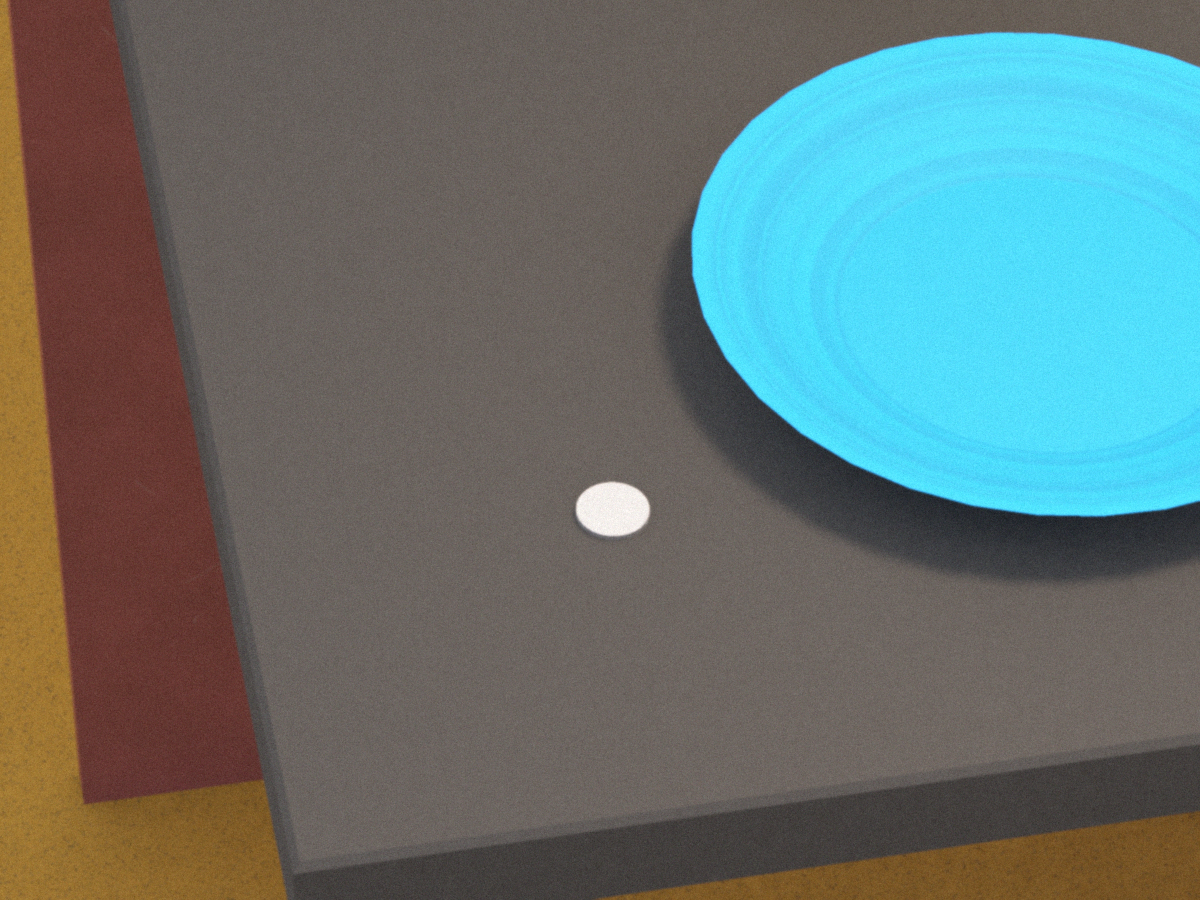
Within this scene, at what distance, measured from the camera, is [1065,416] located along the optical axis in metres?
1.165

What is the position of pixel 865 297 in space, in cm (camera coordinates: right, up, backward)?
(7.1, 4.1, -119.5)

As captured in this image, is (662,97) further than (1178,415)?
Yes

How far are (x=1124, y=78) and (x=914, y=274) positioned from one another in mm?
90

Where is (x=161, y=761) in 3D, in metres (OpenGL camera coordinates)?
(-0.210, -0.149, -2.140)

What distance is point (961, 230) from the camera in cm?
121.4

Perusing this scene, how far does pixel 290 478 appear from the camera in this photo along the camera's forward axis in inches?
45.20

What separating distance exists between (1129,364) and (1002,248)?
5.4 cm

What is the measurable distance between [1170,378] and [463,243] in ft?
0.637

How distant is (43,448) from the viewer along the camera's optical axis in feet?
7.611

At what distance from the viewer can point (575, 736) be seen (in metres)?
1.088

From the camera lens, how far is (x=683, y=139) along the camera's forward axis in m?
1.244

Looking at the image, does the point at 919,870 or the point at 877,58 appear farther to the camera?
the point at 919,870

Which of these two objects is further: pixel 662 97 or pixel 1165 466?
pixel 662 97

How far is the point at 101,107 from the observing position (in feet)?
6.055

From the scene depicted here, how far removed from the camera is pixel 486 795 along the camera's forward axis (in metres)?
1.075

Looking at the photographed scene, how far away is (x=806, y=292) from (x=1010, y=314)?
5.5 centimetres
